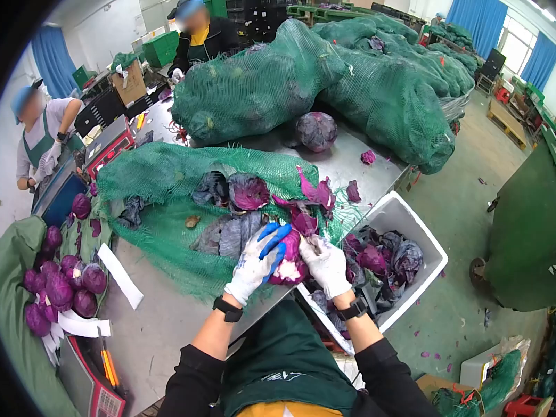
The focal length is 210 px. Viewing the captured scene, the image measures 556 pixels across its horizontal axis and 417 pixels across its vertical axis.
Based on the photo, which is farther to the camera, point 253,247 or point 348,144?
point 348,144

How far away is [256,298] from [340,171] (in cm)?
45.4

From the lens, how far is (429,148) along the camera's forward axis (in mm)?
566

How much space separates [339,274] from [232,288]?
202 mm

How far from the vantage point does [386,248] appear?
854 mm

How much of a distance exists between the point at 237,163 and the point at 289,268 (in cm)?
31.9

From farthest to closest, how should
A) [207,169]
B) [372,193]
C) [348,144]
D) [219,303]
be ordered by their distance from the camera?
[348,144] > [372,193] > [207,169] > [219,303]

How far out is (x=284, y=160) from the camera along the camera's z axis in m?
0.594

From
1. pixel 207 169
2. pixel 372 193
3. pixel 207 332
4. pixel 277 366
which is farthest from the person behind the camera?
pixel 372 193

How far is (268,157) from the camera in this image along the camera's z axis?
585 mm

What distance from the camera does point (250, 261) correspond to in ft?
1.296

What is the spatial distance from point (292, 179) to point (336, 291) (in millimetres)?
334

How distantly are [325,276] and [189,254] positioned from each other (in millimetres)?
335

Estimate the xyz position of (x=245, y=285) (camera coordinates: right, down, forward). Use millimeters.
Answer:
(-61, 140, 373)

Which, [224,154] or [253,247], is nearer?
[253,247]

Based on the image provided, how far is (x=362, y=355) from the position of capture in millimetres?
318

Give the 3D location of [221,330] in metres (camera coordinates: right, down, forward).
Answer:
(-0.110, 0.217, 0.334)

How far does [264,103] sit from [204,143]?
27.7cm

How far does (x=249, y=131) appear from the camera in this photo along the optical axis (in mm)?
681

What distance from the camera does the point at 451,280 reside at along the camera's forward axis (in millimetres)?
1182

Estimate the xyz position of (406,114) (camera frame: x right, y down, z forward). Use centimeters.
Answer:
(40.4, -31.6, 55.3)

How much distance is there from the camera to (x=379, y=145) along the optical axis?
710mm

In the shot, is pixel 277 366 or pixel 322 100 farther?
pixel 322 100
